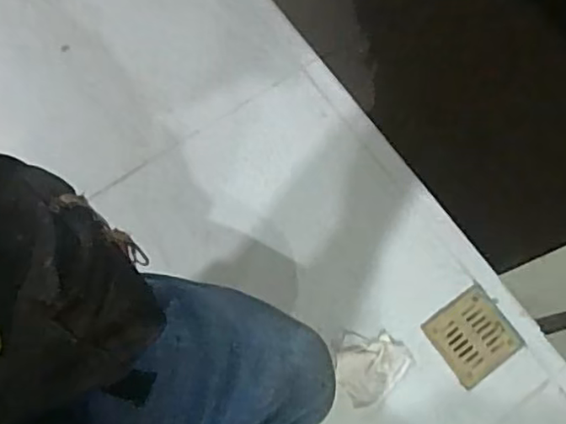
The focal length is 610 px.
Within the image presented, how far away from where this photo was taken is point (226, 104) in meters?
0.988

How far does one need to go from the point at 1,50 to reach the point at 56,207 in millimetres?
707

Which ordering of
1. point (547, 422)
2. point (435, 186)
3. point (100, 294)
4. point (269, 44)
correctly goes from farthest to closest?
point (269, 44)
point (547, 422)
point (100, 294)
point (435, 186)

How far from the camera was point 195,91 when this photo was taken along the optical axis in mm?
989

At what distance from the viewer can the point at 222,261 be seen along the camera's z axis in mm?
915

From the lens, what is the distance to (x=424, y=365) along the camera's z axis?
0.876 m

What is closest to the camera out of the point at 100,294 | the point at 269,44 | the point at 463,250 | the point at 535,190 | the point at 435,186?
the point at 535,190

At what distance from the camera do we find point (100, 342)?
0.400m

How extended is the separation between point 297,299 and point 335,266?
0.259 feet

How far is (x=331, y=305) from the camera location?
900 mm

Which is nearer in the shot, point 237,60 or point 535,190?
point 535,190

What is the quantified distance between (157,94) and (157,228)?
227 millimetres

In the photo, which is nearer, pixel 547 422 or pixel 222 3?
pixel 547 422

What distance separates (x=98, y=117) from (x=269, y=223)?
322 millimetres

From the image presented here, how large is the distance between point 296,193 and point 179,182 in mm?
184

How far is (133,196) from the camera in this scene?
0.927m

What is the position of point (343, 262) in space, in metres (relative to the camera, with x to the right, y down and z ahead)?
(0.092, 0.078, 0.929)

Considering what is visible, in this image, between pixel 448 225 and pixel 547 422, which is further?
pixel 448 225

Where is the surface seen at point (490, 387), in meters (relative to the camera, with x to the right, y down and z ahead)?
(0.297, 0.251, 0.874)

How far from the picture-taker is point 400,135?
0.295 m

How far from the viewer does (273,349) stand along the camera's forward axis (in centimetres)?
62.0

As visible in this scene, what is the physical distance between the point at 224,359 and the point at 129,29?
2.238ft

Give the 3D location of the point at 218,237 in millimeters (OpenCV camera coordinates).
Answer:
(-98, 39, 928)
